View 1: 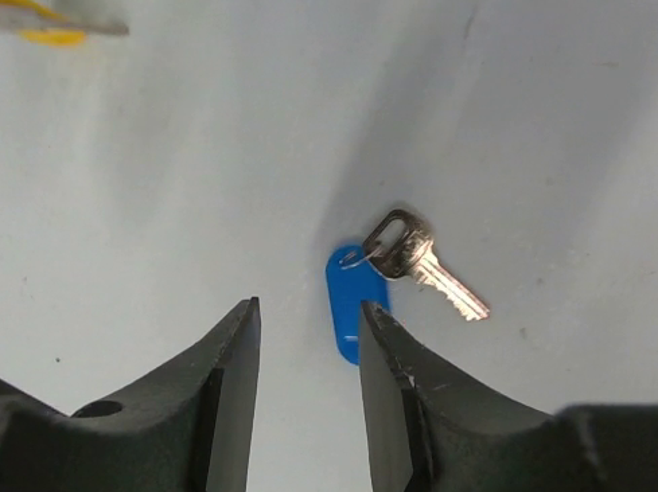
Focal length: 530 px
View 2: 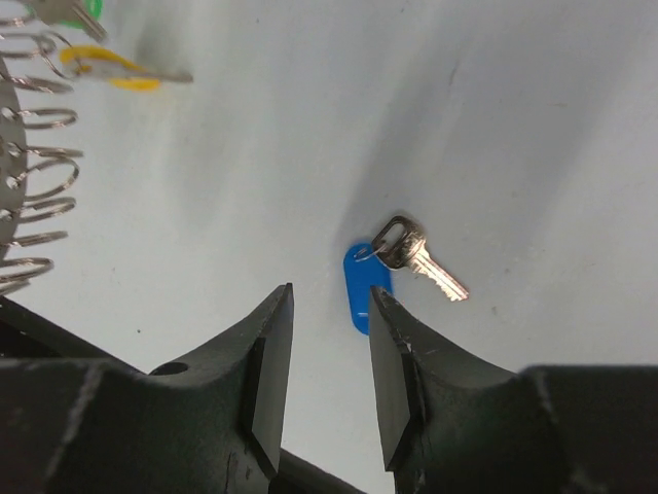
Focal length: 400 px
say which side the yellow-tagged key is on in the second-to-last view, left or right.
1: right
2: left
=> 2
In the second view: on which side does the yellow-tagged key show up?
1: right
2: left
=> 2
